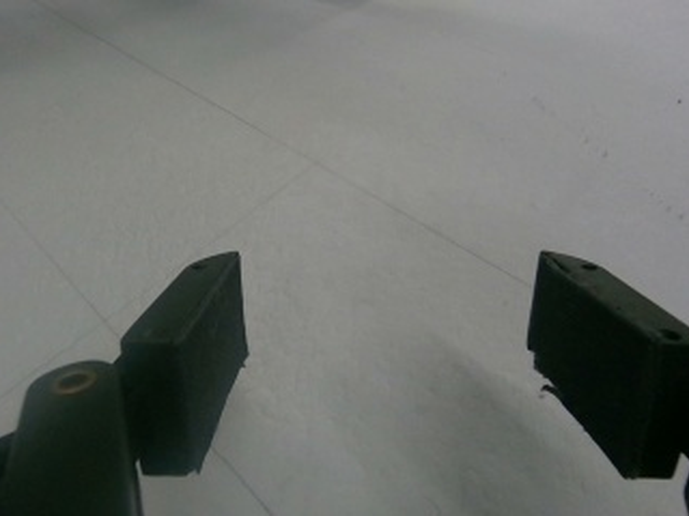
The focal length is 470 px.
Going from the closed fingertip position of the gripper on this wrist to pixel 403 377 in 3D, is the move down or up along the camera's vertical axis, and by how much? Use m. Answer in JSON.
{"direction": "down", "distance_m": 0.026}

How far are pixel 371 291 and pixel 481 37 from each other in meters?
0.162

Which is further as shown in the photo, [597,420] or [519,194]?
[519,194]

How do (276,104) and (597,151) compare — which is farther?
(276,104)

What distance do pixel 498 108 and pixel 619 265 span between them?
0.284 ft

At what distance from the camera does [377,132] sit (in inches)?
7.63

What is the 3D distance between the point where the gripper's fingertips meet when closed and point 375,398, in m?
0.034

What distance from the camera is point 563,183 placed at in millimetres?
169

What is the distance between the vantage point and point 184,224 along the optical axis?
170 mm

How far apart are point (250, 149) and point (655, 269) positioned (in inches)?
5.97

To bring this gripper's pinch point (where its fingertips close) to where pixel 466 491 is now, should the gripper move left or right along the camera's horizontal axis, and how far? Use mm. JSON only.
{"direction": "right", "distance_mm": 20}

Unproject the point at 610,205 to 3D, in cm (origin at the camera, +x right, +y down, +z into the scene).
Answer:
(9.2, -1.8, 16.2)

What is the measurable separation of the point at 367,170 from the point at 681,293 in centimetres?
11.0

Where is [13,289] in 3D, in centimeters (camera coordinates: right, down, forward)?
(-11.2, 1.1, 15.8)

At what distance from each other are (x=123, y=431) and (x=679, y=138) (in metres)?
0.210

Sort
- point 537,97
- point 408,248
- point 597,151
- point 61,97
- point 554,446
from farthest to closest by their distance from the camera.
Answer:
point 61,97
point 537,97
point 597,151
point 408,248
point 554,446

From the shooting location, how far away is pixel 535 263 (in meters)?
0.149

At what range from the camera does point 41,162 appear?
19.8 cm

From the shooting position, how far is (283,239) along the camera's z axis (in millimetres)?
162

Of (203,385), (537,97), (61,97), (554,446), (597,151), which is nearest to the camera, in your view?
(203,385)

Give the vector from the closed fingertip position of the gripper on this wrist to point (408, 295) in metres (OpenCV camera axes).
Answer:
(0.010, 0.005, 0.032)

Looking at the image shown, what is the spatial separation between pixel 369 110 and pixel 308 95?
0.030 metres

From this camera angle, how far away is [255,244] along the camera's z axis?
0.531 feet

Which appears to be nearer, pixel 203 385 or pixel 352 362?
pixel 203 385

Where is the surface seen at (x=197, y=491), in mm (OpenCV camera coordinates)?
(-36, 58, 115)

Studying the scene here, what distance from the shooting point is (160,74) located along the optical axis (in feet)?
0.767

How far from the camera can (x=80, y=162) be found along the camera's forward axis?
196mm
